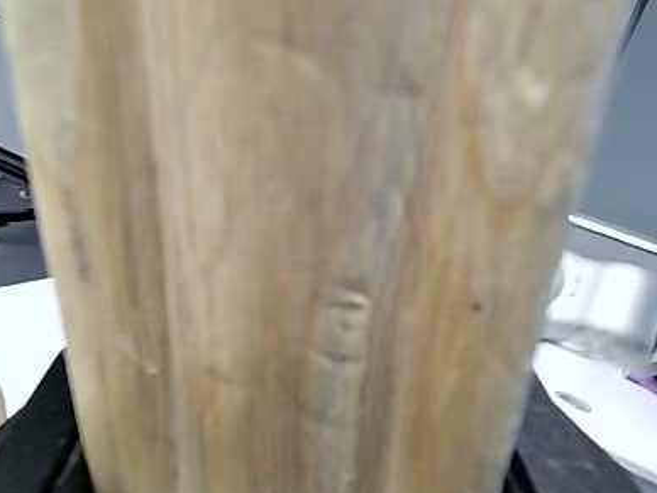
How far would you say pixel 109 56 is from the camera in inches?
1.71

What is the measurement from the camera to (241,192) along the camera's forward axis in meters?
0.046

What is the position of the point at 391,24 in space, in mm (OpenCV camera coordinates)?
(5, -17, 42)

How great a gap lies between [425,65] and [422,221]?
0.013 meters

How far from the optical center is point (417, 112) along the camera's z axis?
0.044m

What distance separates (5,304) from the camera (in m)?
0.557

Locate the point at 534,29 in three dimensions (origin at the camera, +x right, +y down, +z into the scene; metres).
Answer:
(0.016, -0.017, 0.042)

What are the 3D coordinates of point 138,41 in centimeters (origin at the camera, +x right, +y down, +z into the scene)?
(-1.6, -1.7, 4.3)

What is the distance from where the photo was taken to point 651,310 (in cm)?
34.9

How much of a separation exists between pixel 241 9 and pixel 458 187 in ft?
0.076

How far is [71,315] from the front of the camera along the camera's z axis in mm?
52

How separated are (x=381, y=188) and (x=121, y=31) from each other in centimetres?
2.5

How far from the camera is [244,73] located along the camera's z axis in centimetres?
4.3

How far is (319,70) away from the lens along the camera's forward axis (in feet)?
0.141

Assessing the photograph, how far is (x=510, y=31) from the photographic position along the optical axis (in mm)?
42
